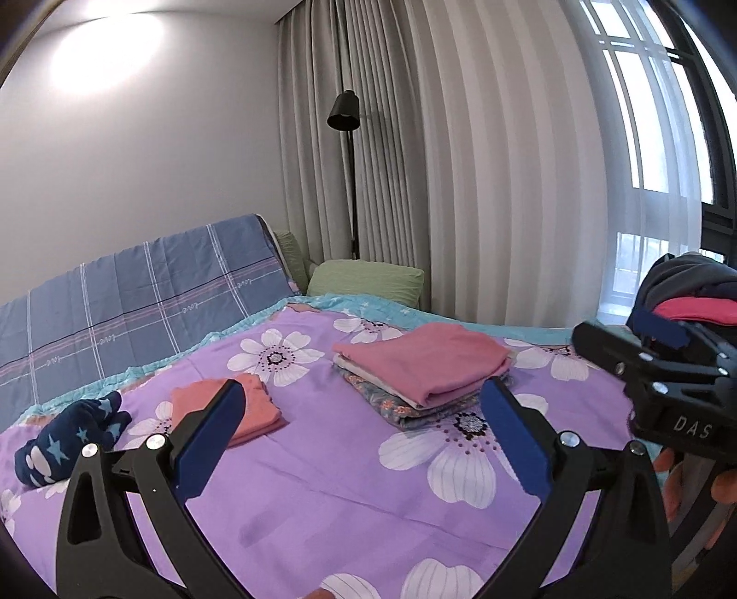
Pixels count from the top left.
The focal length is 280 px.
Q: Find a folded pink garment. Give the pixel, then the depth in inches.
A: (424,364), 15.8 inches
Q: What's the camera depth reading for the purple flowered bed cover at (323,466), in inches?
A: 12.0 inches
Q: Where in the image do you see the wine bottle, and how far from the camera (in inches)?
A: I can't tell, because I don't see any wine bottle.
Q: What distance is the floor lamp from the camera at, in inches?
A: 35.0 inches
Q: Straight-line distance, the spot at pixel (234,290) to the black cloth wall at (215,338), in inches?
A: I don't see any black cloth wall in this image.
